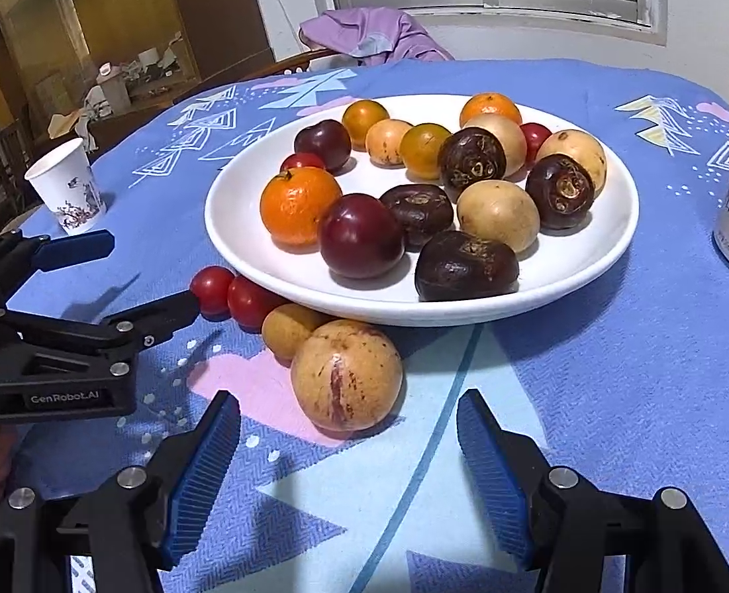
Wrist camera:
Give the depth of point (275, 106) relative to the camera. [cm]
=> 46.2
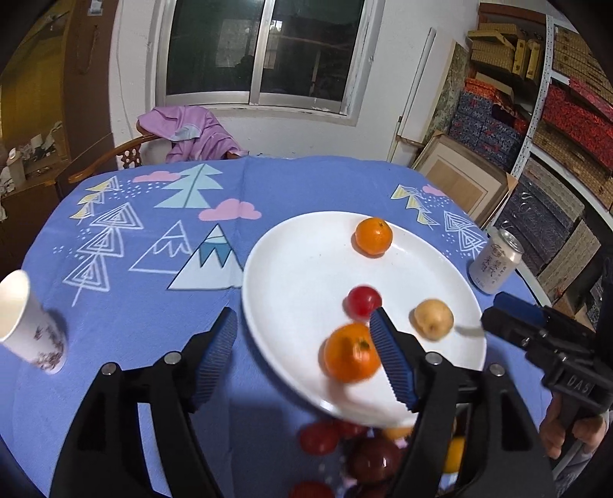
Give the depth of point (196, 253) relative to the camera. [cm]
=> 25.4
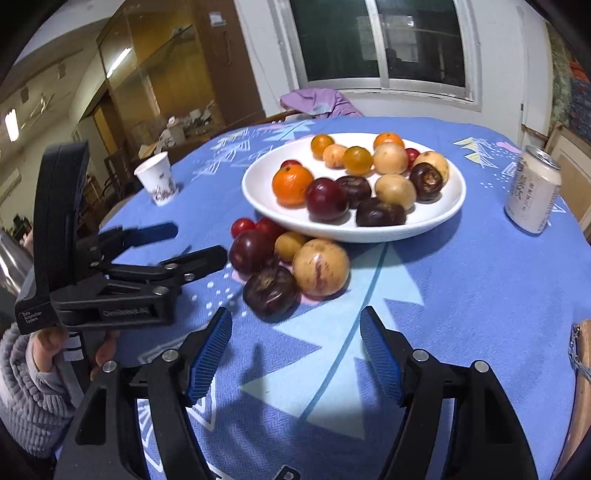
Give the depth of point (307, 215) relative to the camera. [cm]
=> 22.4
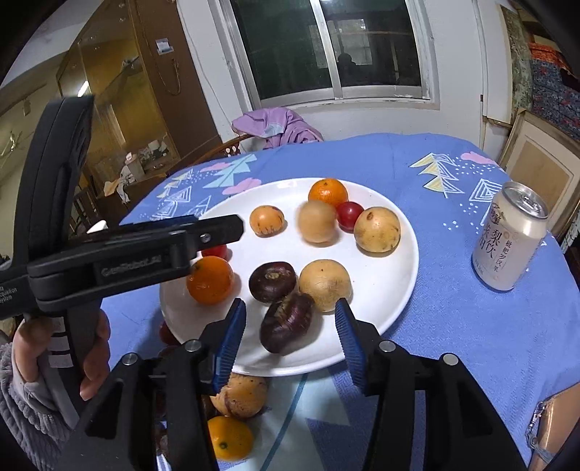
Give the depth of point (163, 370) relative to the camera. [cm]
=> 6.2
